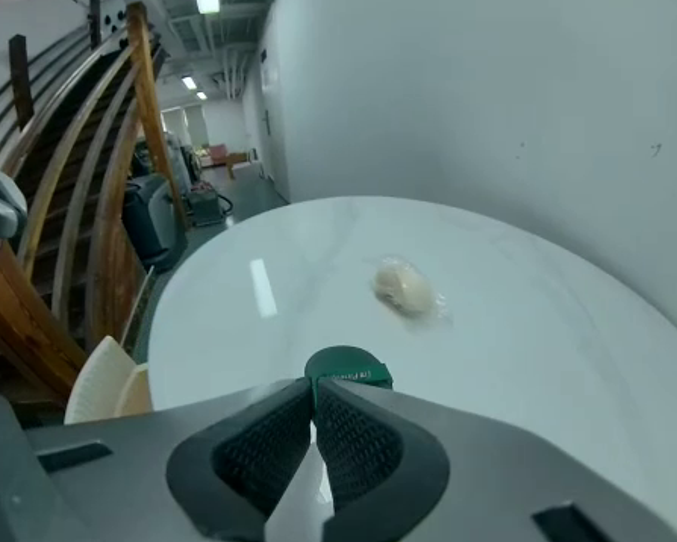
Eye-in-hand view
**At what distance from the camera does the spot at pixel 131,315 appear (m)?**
1.02

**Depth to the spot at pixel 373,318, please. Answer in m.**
0.22

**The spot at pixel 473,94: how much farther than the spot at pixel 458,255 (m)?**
0.10

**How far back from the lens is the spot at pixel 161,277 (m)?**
1.46

